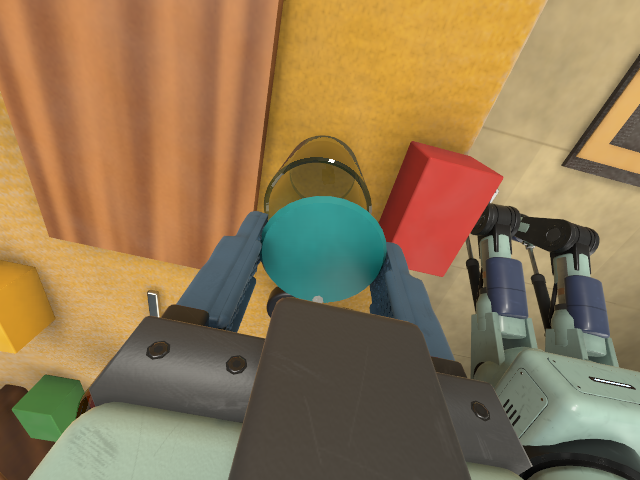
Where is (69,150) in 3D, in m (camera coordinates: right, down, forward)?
(-0.231, -0.083, 0.253)

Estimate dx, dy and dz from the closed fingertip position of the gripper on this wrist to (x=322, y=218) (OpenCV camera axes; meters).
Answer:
(0.000, -0.014, -0.031)

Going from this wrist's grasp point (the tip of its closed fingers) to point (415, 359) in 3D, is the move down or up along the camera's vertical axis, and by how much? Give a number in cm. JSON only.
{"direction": "down", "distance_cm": 1.7}

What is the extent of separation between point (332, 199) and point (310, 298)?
2.39 inches

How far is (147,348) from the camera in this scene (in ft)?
0.20

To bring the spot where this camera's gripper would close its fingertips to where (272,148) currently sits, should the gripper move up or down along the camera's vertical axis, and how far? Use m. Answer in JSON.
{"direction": "up", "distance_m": 0.091}

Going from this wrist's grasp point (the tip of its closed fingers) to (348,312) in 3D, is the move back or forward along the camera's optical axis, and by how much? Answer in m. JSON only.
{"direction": "back", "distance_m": 0.103}

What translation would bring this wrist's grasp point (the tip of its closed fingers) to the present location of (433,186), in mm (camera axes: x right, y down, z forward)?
(86, -46, 52)

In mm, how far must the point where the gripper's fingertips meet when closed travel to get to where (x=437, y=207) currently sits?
115

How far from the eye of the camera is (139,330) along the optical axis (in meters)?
0.07

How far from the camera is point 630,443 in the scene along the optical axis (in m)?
0.33

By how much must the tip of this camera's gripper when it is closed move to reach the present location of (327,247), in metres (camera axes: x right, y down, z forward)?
(0.003, -0.001, -0.024)

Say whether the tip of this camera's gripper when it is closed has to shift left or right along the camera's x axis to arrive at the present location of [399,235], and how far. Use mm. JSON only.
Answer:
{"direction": "right", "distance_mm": 67}

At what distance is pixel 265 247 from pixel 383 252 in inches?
2.33

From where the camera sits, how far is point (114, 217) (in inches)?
11.34

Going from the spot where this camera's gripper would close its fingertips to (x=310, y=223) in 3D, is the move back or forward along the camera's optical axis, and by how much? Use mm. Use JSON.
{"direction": "back", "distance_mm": 29}

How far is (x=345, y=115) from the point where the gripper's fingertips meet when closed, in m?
0.14

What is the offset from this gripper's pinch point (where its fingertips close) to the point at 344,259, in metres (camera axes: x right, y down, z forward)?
(0.012, 0.005, -0.019)

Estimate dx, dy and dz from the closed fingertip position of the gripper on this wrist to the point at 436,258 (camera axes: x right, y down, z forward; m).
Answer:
(0.103, 0.012, 0.086)

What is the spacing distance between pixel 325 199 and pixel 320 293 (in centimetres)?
5.6
